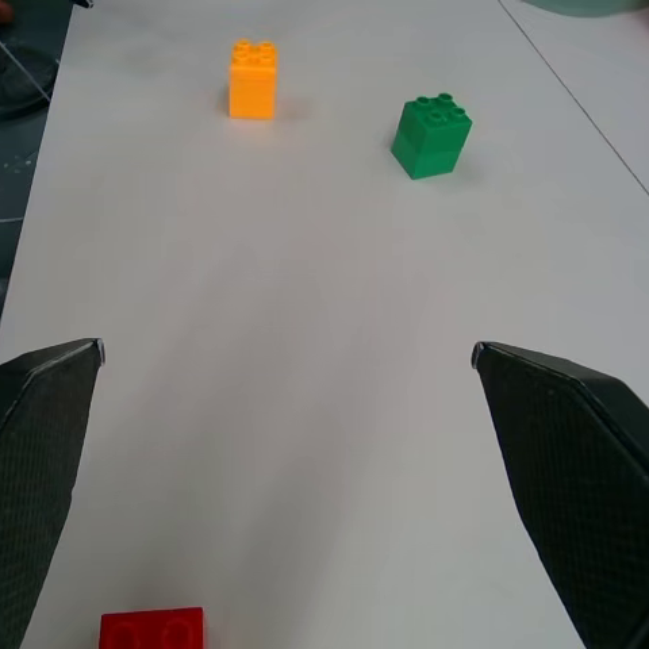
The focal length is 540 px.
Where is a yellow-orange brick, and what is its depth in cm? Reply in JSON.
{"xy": [253, 61], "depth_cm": 34.2}
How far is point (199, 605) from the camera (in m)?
0.187
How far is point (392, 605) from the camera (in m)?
0.189
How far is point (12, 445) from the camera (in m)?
0.065
